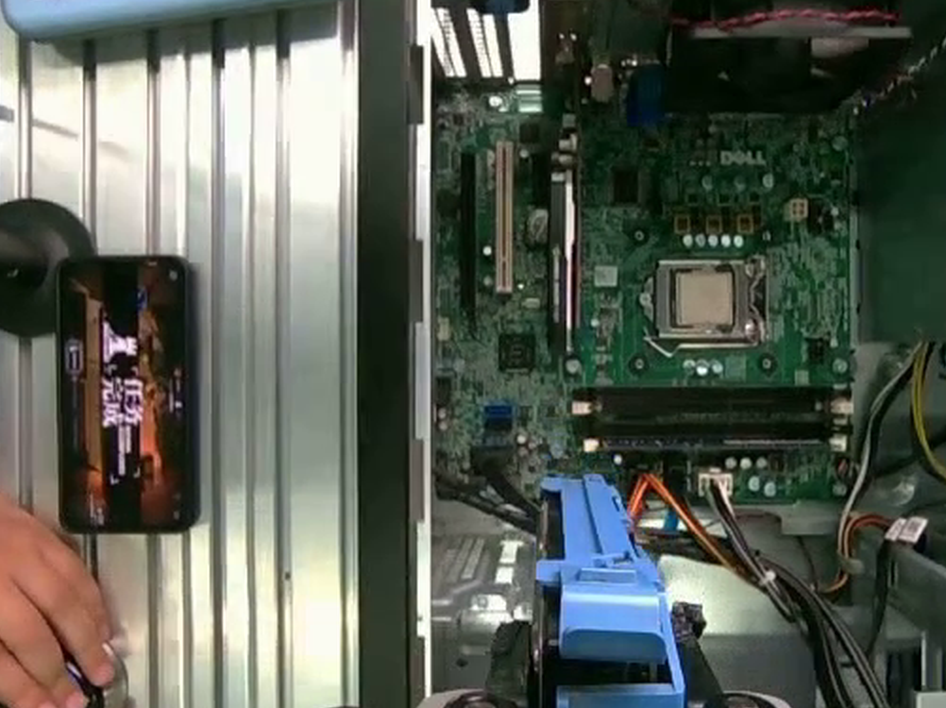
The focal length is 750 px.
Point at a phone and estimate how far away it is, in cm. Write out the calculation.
Pixel: (125, 372)
Edge pixels: (126, 257), (129, 531)
Size in pixels = sqrt((129 - 126)^2 + (531 - 257)^2) = 274 px
True size ≈ 16.3 cm
Distance = focal length * true size / size in pixels = 750 * 16.3 / 274 = 44.6 cm
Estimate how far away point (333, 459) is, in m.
0.454
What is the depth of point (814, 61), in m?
0.328
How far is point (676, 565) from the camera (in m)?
0.454
